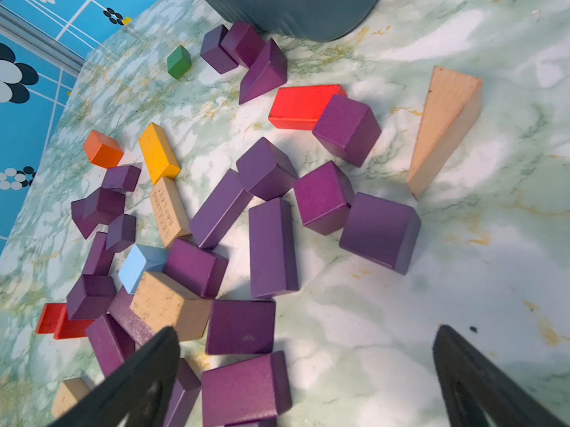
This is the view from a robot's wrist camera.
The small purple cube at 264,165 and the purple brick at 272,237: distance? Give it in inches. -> ~1.8 inches
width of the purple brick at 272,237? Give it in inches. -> ~1.2 inches
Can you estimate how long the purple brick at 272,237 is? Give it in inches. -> ~2.3 inches
